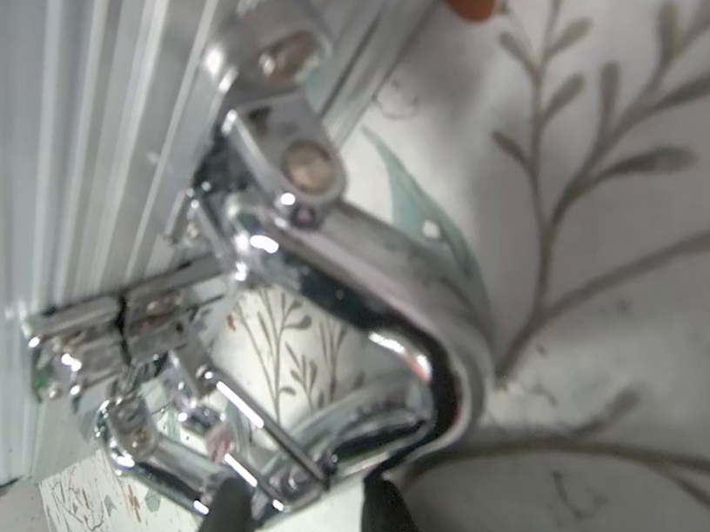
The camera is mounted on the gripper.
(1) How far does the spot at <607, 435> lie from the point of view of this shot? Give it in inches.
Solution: 2.7
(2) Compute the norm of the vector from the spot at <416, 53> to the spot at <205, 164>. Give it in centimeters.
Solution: 3.0
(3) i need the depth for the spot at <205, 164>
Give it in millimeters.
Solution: 68
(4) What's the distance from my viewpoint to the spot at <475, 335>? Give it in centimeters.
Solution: 7.1
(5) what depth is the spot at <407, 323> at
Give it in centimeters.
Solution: 6.6
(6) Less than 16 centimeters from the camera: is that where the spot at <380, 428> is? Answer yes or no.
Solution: yes
